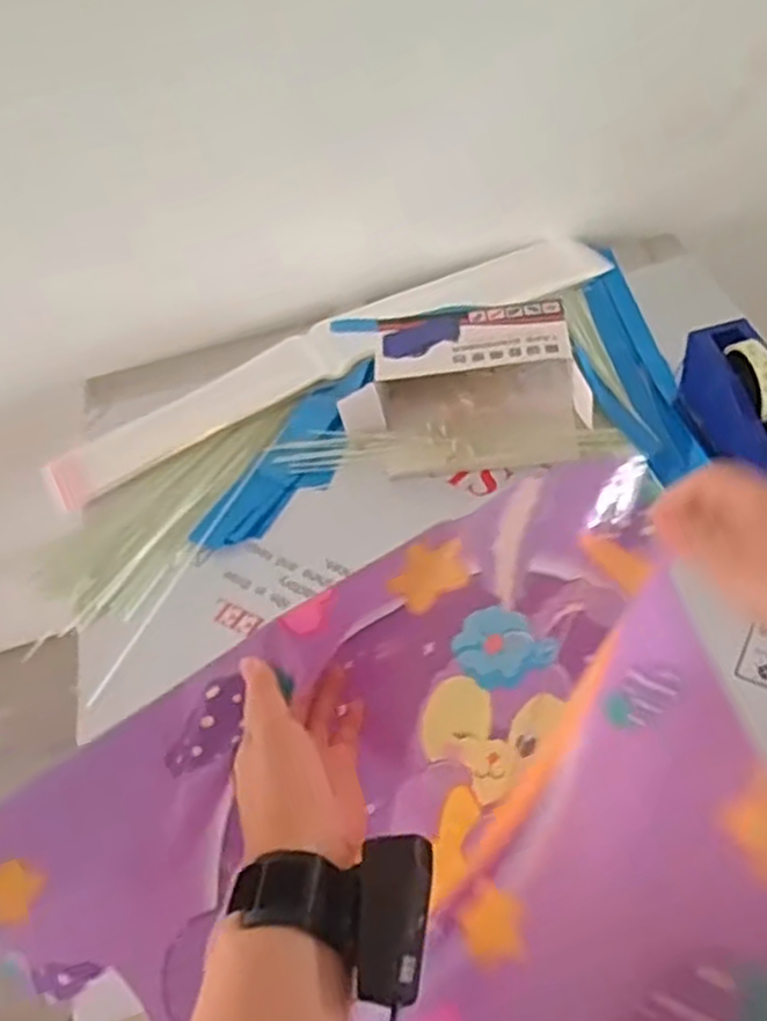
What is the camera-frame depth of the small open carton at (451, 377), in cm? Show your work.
Edges: (341, 420), (590, 388)
Real size parallel to the image plane ≈ 27.3 cm
Apparent size = √((590 - 341)² + (420 - 388)²) = 251 px
Focal length ≈ 840 px
Distance from the camera = focal length · real size / apparent size = 840 · 27.3 / 251 = 91.4 cm
